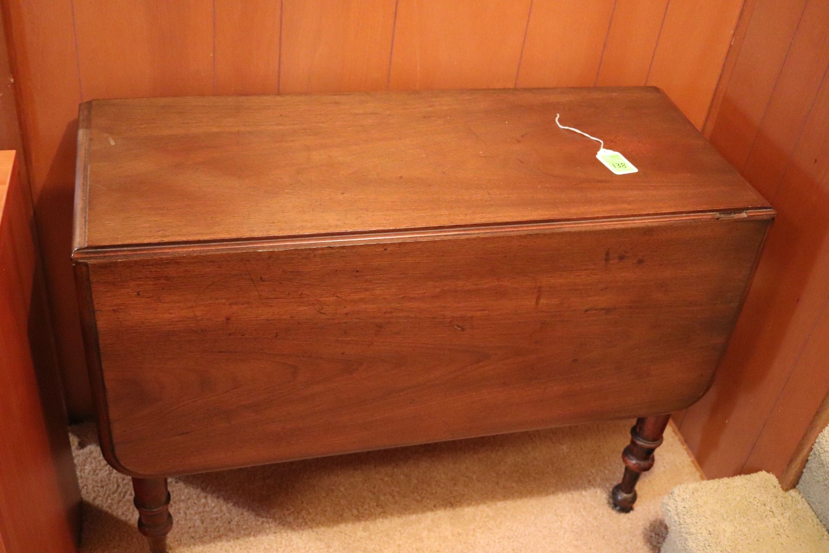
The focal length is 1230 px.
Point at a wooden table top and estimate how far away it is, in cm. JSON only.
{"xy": [383, 162], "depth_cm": 182.4}
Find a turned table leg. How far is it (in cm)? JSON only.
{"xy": [637, 459], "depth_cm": 214.9}
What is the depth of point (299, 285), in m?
1.693
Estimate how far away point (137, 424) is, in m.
1.744
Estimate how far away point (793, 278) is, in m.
2.035
